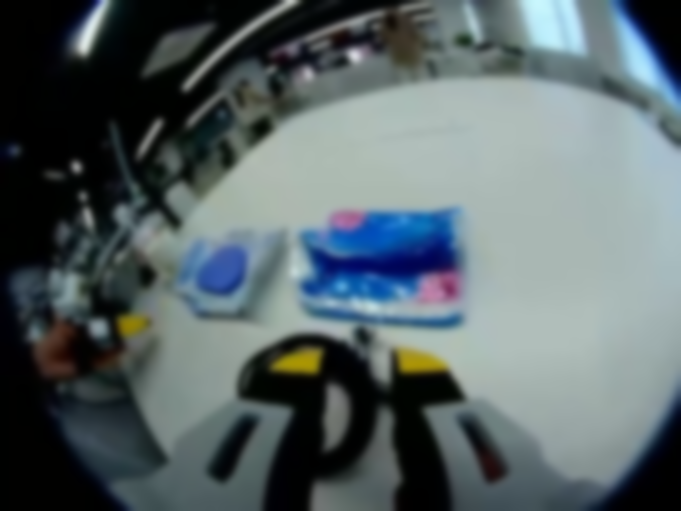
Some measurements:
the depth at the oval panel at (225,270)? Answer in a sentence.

It's 249 mm away.

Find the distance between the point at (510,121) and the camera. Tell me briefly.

Looks like 276 mm.

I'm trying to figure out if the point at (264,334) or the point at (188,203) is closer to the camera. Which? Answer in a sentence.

The point at (264,334) is closest.

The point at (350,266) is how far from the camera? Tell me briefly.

180 mm, roughly.

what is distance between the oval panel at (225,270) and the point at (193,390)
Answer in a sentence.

It's about 152 mm.

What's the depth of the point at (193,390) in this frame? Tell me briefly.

159 mm from the camera.

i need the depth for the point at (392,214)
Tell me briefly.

215 mm from the camera.

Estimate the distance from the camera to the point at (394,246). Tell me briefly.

162 mm from the camera.

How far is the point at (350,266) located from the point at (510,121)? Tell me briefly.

382 mm

